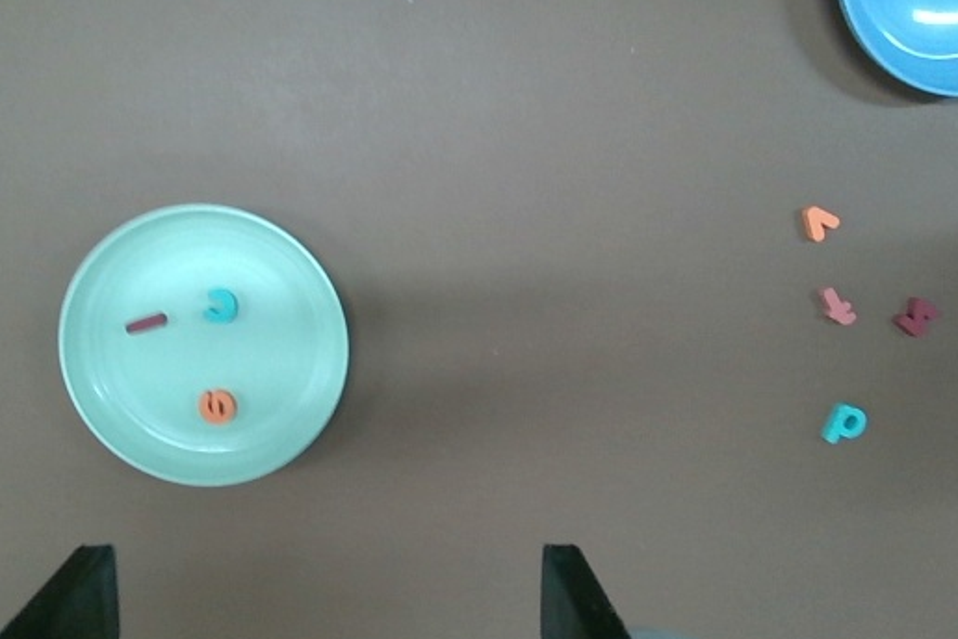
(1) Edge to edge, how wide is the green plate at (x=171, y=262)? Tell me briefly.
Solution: The span of the green plate at (x=171, y=262) from edge to edge is 19.7 cm.
